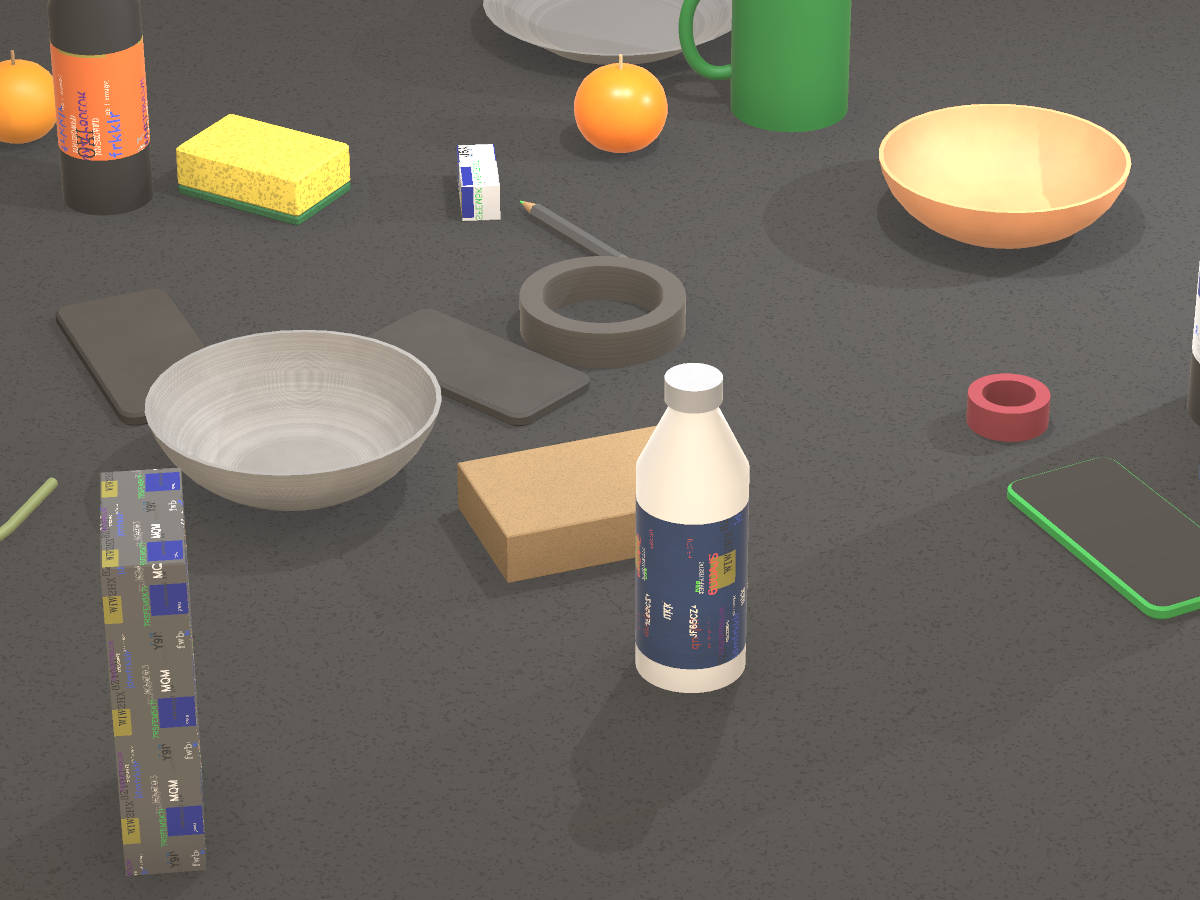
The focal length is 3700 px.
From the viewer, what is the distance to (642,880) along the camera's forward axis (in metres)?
1.809

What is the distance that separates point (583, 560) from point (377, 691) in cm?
16.3

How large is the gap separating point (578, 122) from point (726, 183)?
11.1cm

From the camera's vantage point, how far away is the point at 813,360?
226.5cm

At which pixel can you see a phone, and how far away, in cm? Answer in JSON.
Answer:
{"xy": [485, 367], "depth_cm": 224.1}

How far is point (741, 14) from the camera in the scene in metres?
2.524

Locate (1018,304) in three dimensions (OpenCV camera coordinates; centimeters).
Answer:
(26.3, -9.2, 232.8)

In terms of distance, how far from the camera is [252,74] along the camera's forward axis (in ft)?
8.635

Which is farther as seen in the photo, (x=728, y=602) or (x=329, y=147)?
(x=329, y=147)

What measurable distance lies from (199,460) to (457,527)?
0.151 metres

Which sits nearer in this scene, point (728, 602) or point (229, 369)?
point (728, 602)

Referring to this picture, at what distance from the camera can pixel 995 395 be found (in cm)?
220.8

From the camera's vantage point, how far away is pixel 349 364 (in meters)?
2.190

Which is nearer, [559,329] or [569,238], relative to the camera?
[559,329]

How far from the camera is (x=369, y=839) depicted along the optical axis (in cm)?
183.9

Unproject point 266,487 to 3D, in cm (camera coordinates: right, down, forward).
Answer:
(-18.6, 2.1, 205.7)

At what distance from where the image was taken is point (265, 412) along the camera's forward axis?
218.6 cm

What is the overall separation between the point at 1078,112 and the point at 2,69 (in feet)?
2.434
